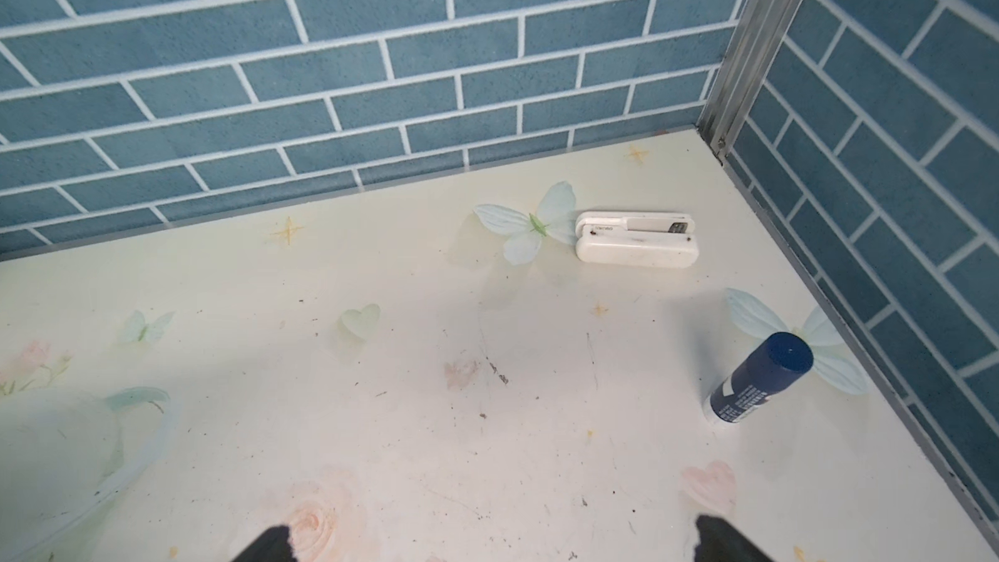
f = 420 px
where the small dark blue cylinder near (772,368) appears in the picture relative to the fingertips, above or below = above
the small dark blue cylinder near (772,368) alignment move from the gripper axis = 16.7 centimeters right; 5.7 centimeters down
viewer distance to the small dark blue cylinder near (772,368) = 24.7 centimeters
